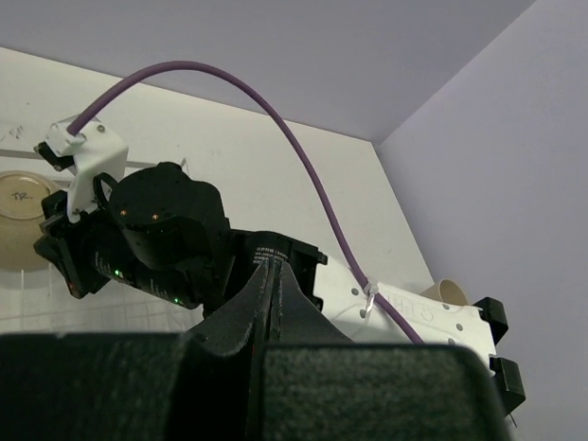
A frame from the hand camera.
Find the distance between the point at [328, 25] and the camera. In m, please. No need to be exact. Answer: 0.73m
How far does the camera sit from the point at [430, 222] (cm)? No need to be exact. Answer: 100cm
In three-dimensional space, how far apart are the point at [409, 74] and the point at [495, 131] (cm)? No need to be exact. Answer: 25cm
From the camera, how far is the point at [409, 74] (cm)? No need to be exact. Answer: 91cm
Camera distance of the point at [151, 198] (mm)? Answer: 252mm
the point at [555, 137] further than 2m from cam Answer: no
